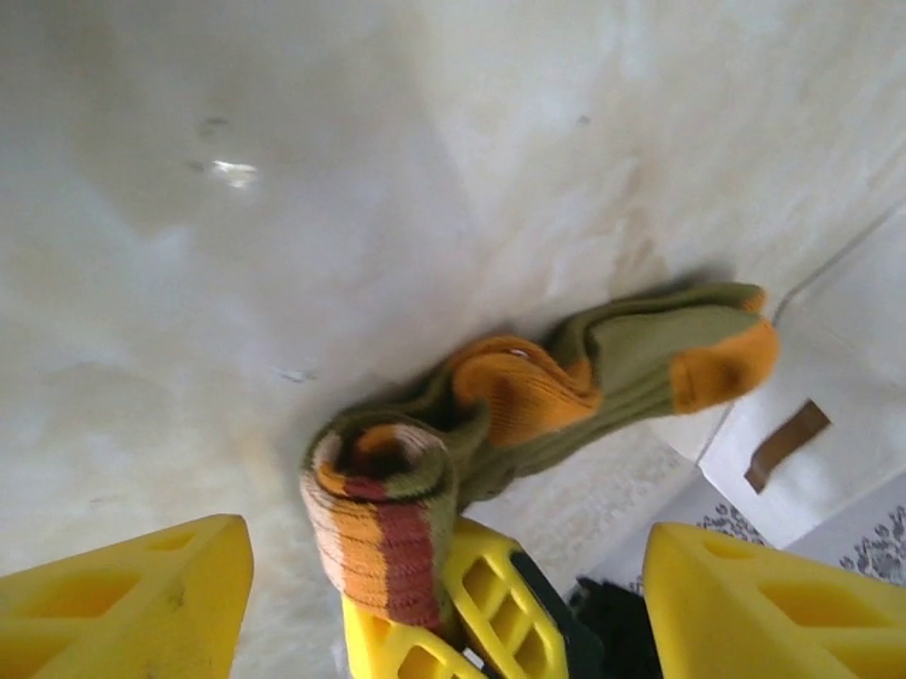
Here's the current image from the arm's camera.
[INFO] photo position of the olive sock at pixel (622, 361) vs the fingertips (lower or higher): higher
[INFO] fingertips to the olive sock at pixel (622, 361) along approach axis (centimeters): 10.4
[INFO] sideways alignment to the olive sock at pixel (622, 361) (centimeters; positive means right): 6.1
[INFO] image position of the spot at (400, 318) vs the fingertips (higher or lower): higher
